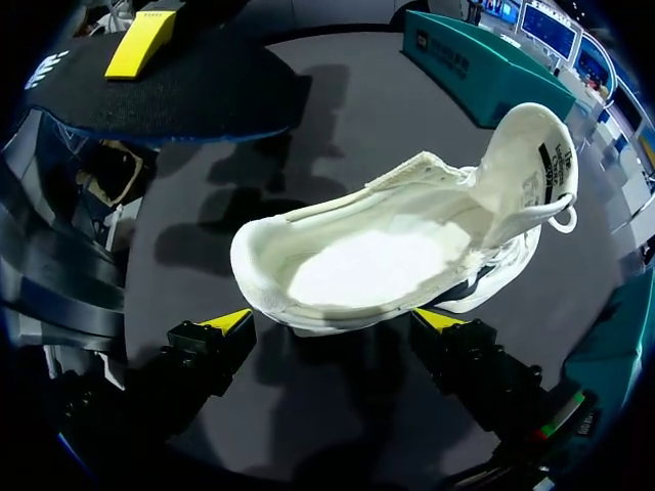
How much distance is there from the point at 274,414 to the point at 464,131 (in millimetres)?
448

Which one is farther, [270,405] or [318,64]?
[318,64]

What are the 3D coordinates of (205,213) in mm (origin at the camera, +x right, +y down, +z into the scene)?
(-166, -29, 248)

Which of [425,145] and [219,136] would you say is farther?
[425,145]

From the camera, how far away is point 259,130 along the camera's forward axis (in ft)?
0.286

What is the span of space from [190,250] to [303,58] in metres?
0.529

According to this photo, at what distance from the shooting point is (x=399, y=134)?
0.896ft

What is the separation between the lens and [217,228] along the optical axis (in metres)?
0.237

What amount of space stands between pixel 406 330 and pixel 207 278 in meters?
0.215

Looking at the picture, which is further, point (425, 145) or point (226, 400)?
point (425, 145)

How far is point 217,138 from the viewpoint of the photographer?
0.244 ft

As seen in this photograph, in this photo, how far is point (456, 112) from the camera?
29.3 cm

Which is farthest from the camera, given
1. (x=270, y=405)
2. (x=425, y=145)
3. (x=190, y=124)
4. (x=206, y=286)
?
(x=425, y=145)

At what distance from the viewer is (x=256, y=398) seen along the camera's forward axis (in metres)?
0.158

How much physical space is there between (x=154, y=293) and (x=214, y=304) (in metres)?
0.110

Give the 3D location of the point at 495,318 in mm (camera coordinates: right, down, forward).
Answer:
(171, 87, 167)

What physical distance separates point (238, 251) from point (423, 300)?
0.302 ft

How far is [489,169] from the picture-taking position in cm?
10.3

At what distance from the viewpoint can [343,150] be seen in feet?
0.875

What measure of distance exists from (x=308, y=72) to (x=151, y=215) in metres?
0.425

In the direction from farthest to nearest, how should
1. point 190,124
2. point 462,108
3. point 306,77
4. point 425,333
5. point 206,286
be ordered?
point 306,77, point 462,108, point 206,286, point 425,333, point 190,124

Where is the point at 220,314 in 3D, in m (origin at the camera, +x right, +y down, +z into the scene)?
(-0.117, 0.083, 0.195)

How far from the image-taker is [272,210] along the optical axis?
240 millimetres
